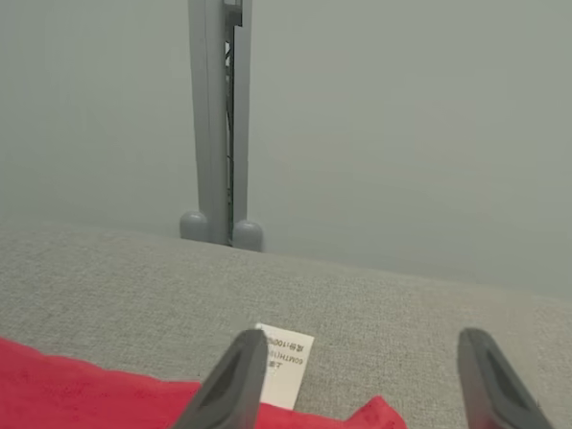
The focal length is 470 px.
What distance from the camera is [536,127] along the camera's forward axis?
1.687ft

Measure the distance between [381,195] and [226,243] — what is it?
0.726 feet

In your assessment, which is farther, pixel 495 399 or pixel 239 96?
pixel 239 96

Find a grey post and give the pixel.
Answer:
(216,78)

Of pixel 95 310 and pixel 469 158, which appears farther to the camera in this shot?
pixel 469 158

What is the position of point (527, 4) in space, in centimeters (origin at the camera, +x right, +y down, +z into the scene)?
(24.1, -21.0, 48.2)

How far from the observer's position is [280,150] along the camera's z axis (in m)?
0.596

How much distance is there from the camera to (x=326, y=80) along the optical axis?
0.555 metres

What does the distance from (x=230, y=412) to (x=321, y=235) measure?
0.548 metres

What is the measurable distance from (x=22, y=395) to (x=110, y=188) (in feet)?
1.675

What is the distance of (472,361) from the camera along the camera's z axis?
0.286 ft

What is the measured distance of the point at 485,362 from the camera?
0.279ft

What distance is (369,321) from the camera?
0.835ft

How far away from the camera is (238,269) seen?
0.991ft

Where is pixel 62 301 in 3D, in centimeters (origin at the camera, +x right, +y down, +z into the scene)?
(-10.9, 4.4, 24.5)

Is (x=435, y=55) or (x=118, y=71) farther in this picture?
(x=118, y=71)

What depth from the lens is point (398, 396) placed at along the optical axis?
195mm

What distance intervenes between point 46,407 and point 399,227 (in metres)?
0.483
